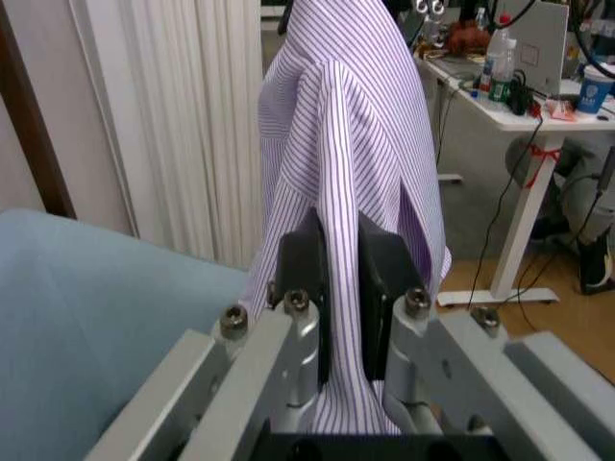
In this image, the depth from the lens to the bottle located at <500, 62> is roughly 122 centimeters.
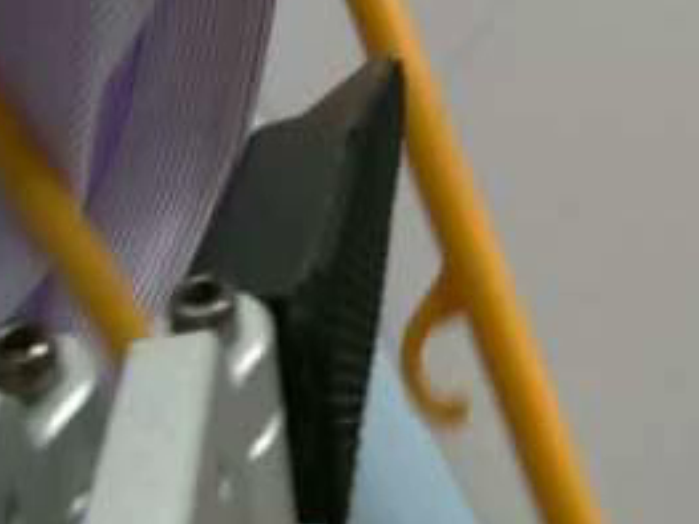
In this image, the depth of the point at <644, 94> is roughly 63 centimeters.
